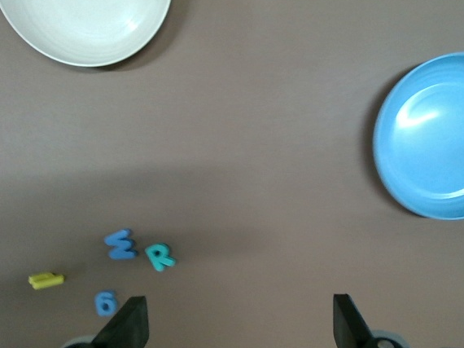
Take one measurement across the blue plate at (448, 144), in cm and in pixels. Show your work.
Physical size ~ 19.5 cm
Edge pixels: (447, 55), (447, 218)
Apparent size = 218 - 55 = 163 px
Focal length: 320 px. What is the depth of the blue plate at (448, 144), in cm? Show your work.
Distance from the camera = focal length * physical size / apparent size = 320 * 19.5 / 163 = 38.3 cm
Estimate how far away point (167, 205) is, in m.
0.407
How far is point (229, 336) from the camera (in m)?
0.433
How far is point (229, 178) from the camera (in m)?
0.402
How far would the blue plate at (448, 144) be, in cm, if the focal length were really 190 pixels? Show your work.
Distance from the camera = focal length * physical size / apparent size = 190 * 19.5 / 163 = 22.7 cm
